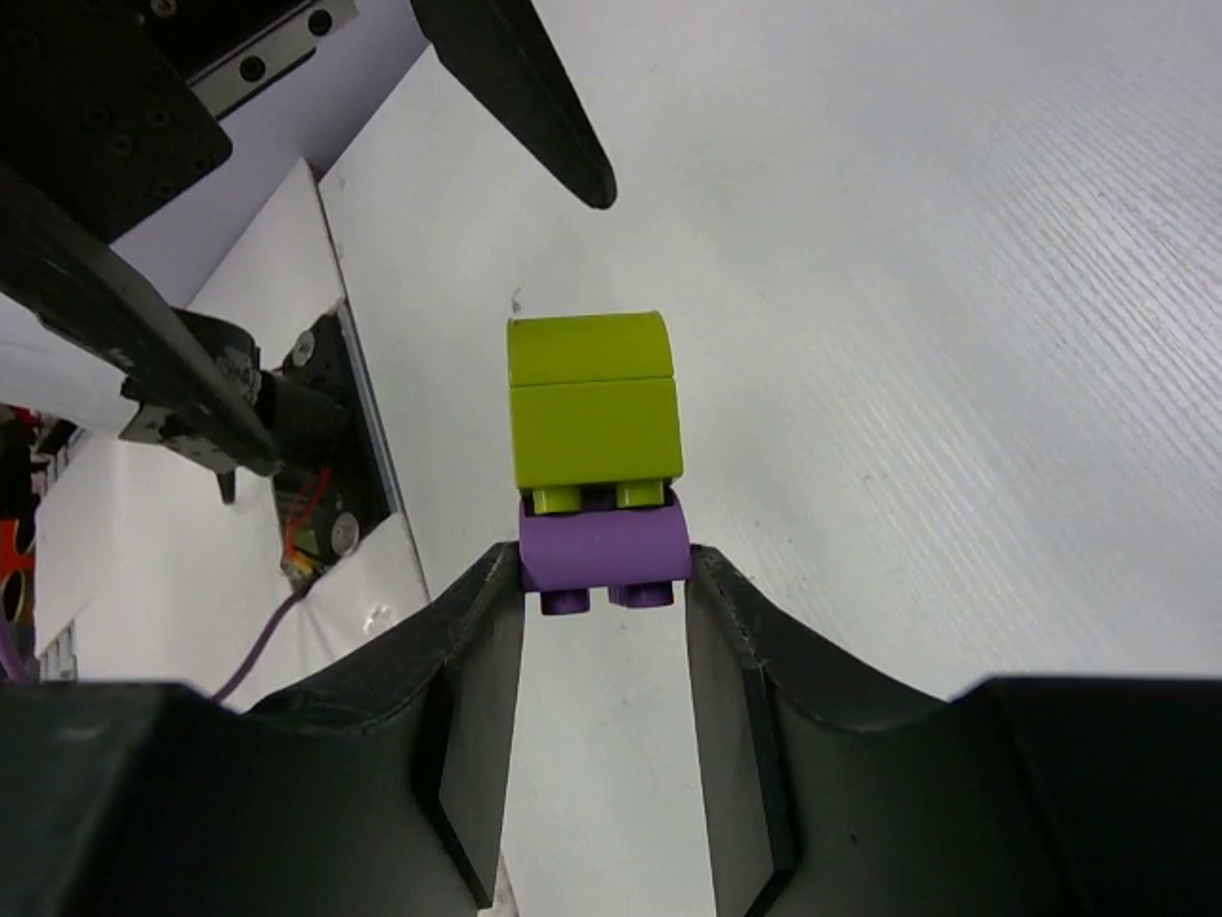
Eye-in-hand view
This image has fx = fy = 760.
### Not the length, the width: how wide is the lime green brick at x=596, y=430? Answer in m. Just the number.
0.02

